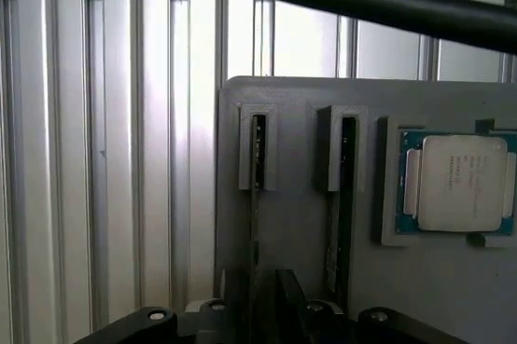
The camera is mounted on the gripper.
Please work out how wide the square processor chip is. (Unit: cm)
5.1cm
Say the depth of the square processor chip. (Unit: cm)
15.8cm
